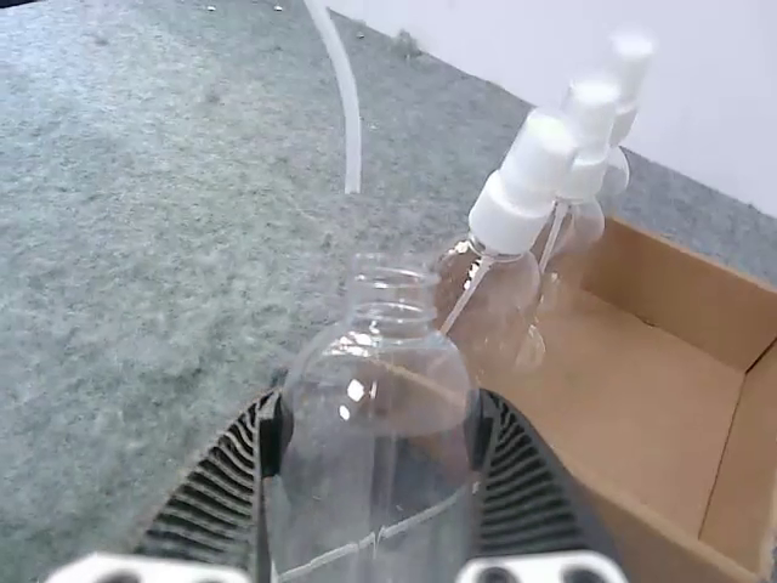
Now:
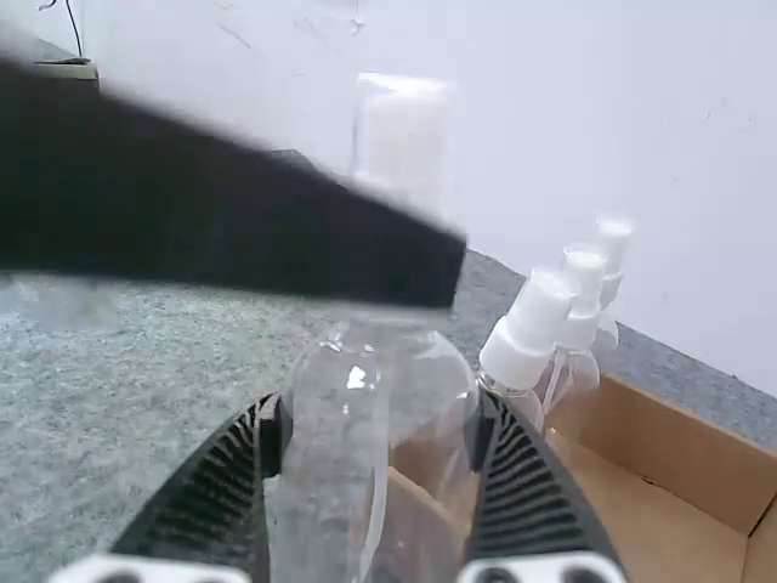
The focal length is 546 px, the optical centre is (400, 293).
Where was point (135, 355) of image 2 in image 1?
[110, 222]
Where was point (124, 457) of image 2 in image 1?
[112, 332]
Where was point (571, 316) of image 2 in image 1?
[575, 164]
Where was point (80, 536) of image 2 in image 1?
[79, 412]
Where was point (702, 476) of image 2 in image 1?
[705, 318]
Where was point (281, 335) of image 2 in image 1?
[263, 191]
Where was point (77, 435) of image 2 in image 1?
[61, 312]
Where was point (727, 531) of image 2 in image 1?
[726, 369]
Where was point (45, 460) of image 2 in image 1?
[32, 340]
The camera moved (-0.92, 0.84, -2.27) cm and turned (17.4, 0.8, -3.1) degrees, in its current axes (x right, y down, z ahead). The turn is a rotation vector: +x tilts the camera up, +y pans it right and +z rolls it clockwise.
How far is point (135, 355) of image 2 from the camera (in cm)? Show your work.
Same point in image 1: (110, 222)
Lens distortion: small
With the camera's turn undone = (110, 222) rotated by (-17.4, -0.8, 3.1) degrees = (99, 373)
Disparity in x = 99 − 135 = -36 px
Pixels from centre = 99 − 400 = -301 px
Depth = (focal length × move right − pixels from centre × move ahead) ÷ disparity = (546 × (-0.92) − (-301) × (-2.27)) ÷ (-36) = (-502.32 − 683.27) ÷ (-36) = -1185.59 ÷ (-36) = 32.9 cm
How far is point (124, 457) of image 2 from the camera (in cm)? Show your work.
Same point in image 1: (112, 332)
Lens distortion: small
With the camera's turn undone = (112, 332) rotated by (-17.4, -0.8, 3.1) degrees = (76, 491)
Disparity in x = 76 − 124 = -48 px
Pixels from centre = 76 − 400 = -324 px
Depth = (focal length × move right − pixels from centre × move ahead) ÷ disparity = (546 × (-0.92) − (-324) × (-2.27)) ÷ (-48) = (-502.32 − 735.48) ÷ (-48) = -1237.8 ÷ (-48) = 25.8 cm
